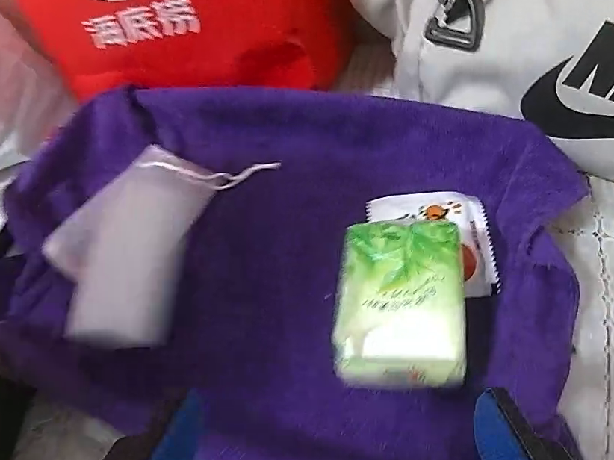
**Would a sticker reading 'bigger of the pair' be misplaced if it went on the soft green tissue pack rather than the purple towel near 252,323?**
yes

**If both were moved onto an empty tray, which would take up more of its surface, the purple towel near 252,323 or the soft green tissue pack?**
the purple towel

**If the frame stays fixed, which way must the picture move to put the soft green tissue pack in the centre, left or right?**
left

**If the photo were flipped vertically, which side would the soft green tissue pack be on, left or right?**
right

